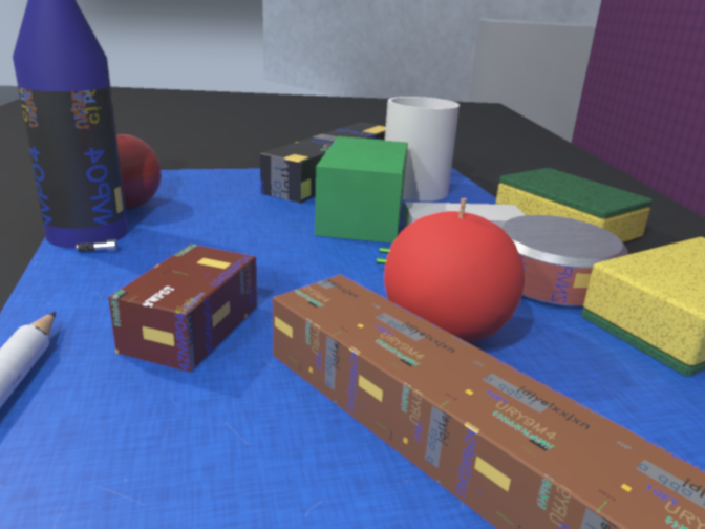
[request] In three-dimensional space, how far apart are the can @ <560, 256> and the box @ <360, 189>?
[A] 0.048m
[B] 0.086m
[C] 0.154m
[reply] C
[request] In three-dimensional space, how far apart are the sponge @ <695, 302> and the mug @ <424, 143>?
[A] 0.199m
[B] 0.282m
[C] 0.141m
[reply] B
[request] In three-dimensional space, how far apart are the point at <91, 379> and the point at <476, 365>?
[A] 0.358m
[B] 0.711m
[C] 0.091m
[D] 0.180m
[reply] D
